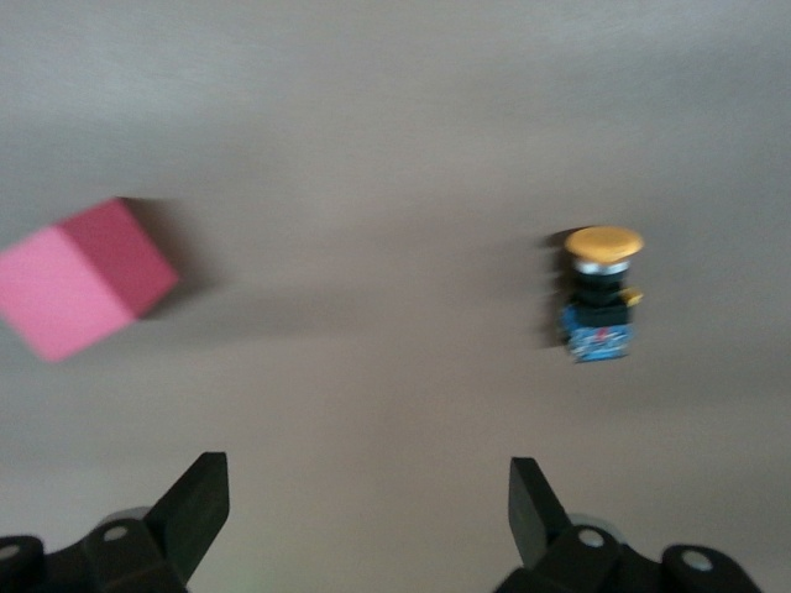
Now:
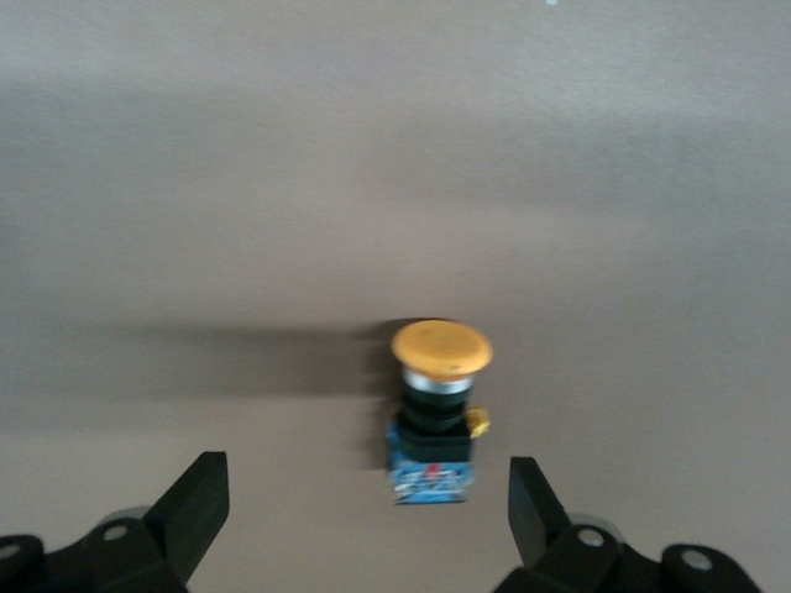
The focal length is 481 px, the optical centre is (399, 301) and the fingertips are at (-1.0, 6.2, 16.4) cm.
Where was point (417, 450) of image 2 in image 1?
[589, 319]
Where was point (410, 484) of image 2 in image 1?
[586, 346]
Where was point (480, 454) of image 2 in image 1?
[637, 317]
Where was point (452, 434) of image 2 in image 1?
[616, 304]
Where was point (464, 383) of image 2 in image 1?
[624, 265]
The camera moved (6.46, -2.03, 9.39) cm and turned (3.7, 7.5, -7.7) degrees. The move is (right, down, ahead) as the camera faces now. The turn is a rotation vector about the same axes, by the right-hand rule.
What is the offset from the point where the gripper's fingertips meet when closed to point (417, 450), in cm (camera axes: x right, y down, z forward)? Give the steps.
Same point in image 1: (589, 319)
Lens distortion: small
Corrected for the turn = (589, 319) rotated by (-3.7, -7.5, 7.7) degrees = (515, 369)
Shift in x = 515 − 417 = 98 px
Pixels from centre = 515 − 399 = 116 px
Depth = (focal length × move right − pixels from centre × move ahead) / shift = (481 × 6.46 − 116 × 9.39) / 98 = (3107.26 − 1089.24) / 98 = 2018.02 / 98 = 20.6 cm
Right of the camera = (x − centre x) × depth / focal length = (417 − 399) × 20.6 / 481 = 0.8 cm
Down from the camera = (y − centre y) × depth / focal length = (450 − 301) × 20.6 / 481 = 6.4 cm
Offset = (right, down, depth) − fingertips = (0.8, 6.4, 20.6) − (-1.0, 6.2, 16.4) = (1.8, 0.2, 4.2) cm
Is that point where the fingertips would close? no
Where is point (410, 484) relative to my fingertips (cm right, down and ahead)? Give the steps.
Same point in image 1: (586, 346)
Lens distortion: small
Corrected for the turn = (586, 346) rotated by (-3.7, -7.5, 7.7) degrees = (509, 395)
Shift in x = 509 − 410 = 99 px
Pixels from centre = 509 − 399 = 110 px
Depth = (focal length × move right − pixels from centre × move ahead) / shift = (481 × 6.46 − 110 × 9.39) / 99 = (3107.26 − 1032.9) / 99 = 2074.36 / 99 = 21.0 cm
Right of the camera = (x − centre x) × depth / focal length = (410 − 399) × 21.0 / 481 = 0.5 cm
Down from the camera = (y − centre y) × depth / focal length = (484 − 301) × 21.0 / 481 = 8.0 cm
Offset = (right, down, depth) − fingertips = (0.5, 8.0, 21.0) − (-1.0, 6.2, 16.4) = (1.5, 1.8, 4.6) cm
Is that point where the fingertips would close? no
